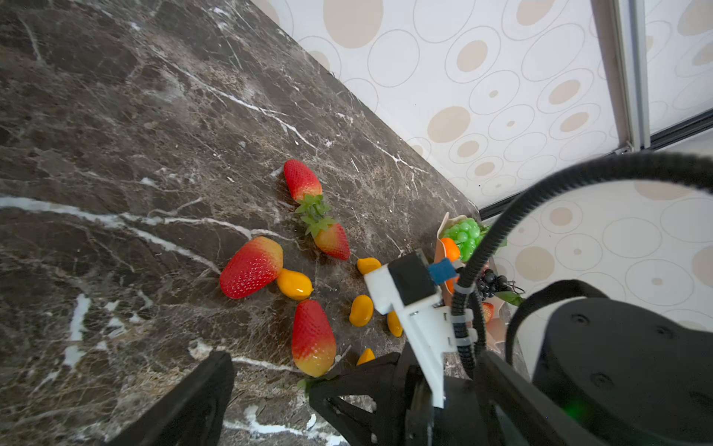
How far is the kumquat at column 295, row 284 from where the picture was taken? Tell me briefly.
Answer:
The camera is 24.6 cm from the kumquat at column 295, row 284.
Which of the surface at column 237, row 300 or the surface at column 442, row 242 is the shorter distance from the camera? Tell me briefly.
Answer:
Closer: the surface at column 237, row 300
Guess how far the surface at column 355, row 342 is from the lens. Tell me briefly.
Answer:
29.8 cm.
Which is nearer to the camera, would you say: the surface at column 230, row 273 or the surface at column 347, row 21? Tell me briefly.
Answer:
The surface at column 230, row 273 is nearer the lens.
Is the surface at column 292, row 143 at less than 20 cm from the camera? Answer yes or no.
Answer:
No.
